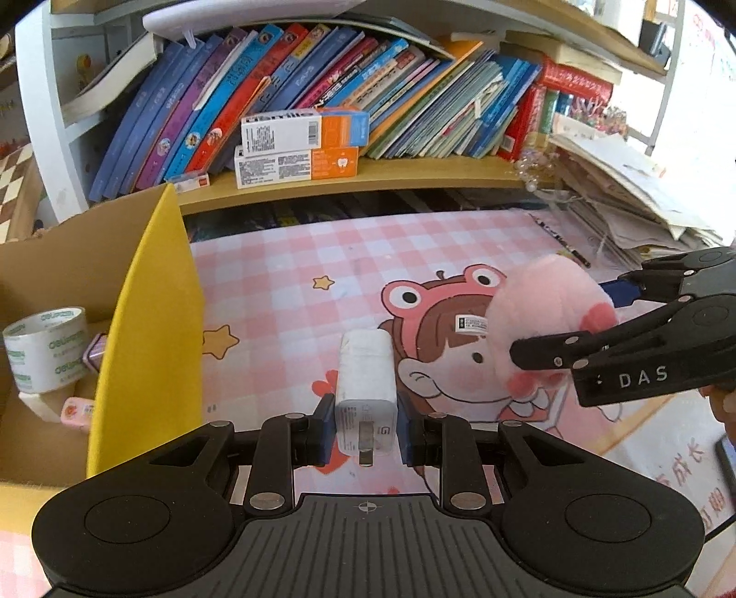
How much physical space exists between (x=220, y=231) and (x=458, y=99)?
39.0 cm

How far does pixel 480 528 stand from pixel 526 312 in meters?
0.149

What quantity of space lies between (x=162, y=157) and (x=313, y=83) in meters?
0.214

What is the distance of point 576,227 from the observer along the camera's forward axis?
0.456m

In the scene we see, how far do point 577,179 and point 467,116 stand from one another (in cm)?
19.7

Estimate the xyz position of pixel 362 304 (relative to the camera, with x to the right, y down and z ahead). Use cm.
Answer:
(-0.6, -1.1, 30.5)

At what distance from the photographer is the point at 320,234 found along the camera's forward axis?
1.237 ft

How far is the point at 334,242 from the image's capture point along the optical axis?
368 millimetres

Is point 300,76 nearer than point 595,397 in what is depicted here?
No

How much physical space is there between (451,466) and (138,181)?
47.9 cm

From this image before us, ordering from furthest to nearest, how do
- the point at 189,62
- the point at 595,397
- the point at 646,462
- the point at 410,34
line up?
1. the point at 410,34
2. the point at 189,62
3. the point at 646,462
4. the point at 595,397

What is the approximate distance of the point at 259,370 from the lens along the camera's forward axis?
0.816 feet

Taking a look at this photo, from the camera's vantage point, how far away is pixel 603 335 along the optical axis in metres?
0.128

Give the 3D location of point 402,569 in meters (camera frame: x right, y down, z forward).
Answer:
(0.005, 0.039, 0.043)

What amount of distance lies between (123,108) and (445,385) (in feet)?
1.593

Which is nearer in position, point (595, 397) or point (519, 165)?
point (595, 397)

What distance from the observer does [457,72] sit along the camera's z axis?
383 mm

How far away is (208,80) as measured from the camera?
11.81 inches

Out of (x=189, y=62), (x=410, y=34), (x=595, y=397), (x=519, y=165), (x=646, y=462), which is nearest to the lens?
(x=595, y=397)

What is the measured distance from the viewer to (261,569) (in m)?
0.041

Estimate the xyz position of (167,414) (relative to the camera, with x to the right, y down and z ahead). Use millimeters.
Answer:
(-105, 51, 152)

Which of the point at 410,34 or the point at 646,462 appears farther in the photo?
the point at 410,34

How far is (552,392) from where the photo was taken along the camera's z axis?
0.819 ft
